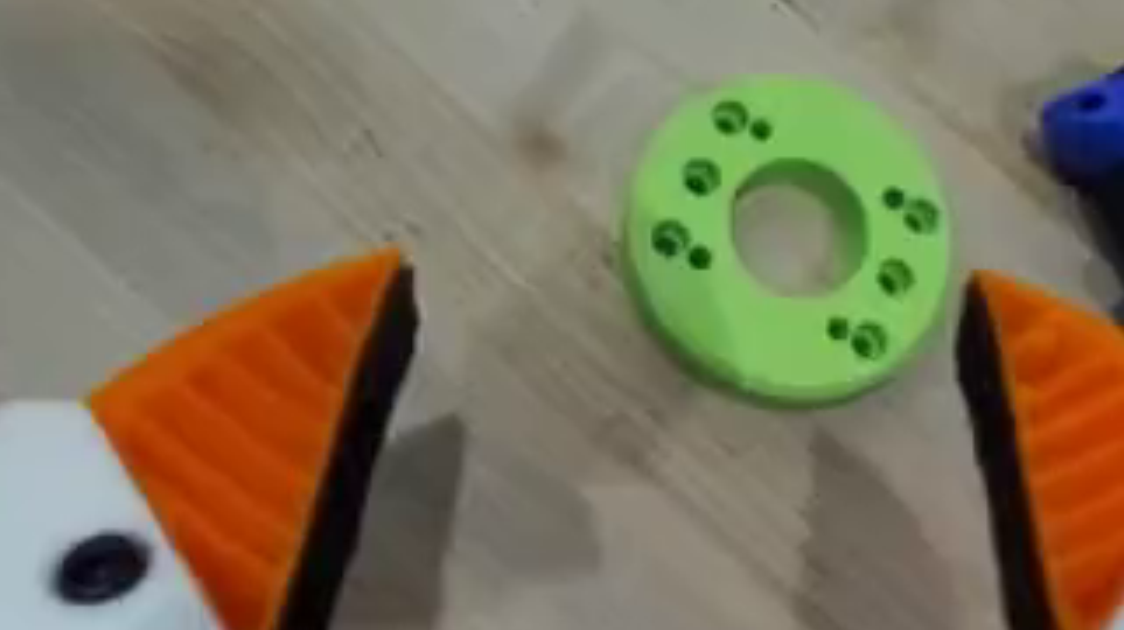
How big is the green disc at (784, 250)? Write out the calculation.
Real span: about 8.8 cm
Edges: (784, 78), (784, 404)
Apparent span = 404 - 78 = 326 px
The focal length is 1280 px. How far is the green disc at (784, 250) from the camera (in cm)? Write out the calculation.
Distance = focal length * real span / apparent span = 1280 * 8.8 / 326 = 34.6 cm
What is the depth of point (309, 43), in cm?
34.4
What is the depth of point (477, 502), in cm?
31.8
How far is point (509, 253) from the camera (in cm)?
33.8
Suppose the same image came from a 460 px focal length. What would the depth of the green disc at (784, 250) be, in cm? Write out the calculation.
Distance = focal length * real span / apparent span = 460 * 8.8 / 326 = 12.4 cm
